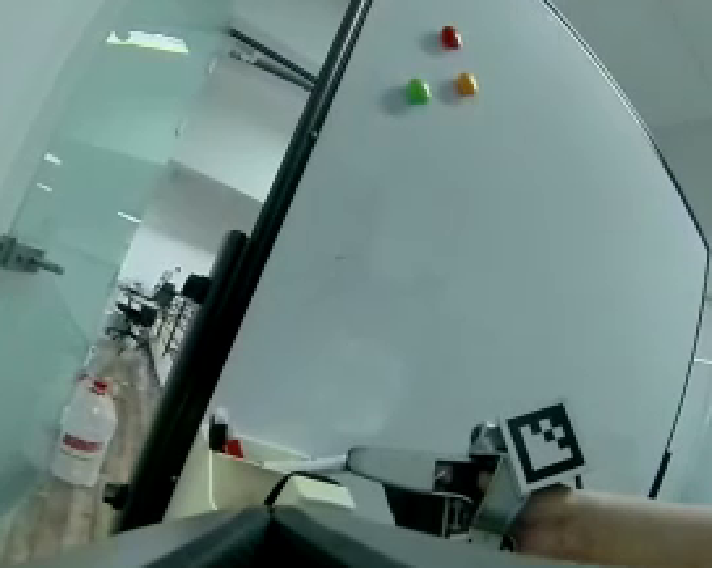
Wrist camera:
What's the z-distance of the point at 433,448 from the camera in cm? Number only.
44
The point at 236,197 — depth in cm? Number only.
361
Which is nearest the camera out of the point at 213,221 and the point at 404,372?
point at 404,372
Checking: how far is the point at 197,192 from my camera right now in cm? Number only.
345
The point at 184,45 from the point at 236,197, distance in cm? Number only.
238
